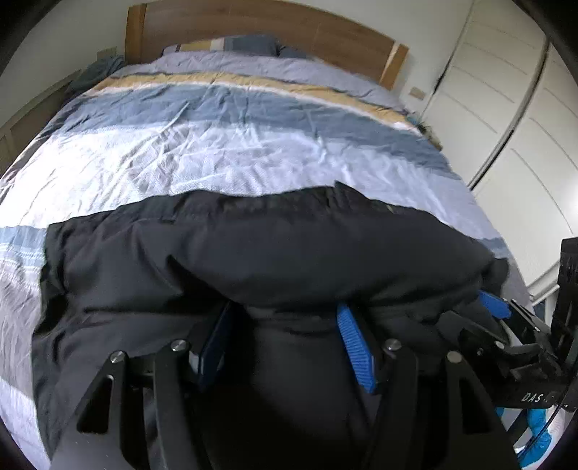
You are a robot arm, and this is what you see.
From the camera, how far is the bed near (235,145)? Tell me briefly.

Approximately 0.399 m.

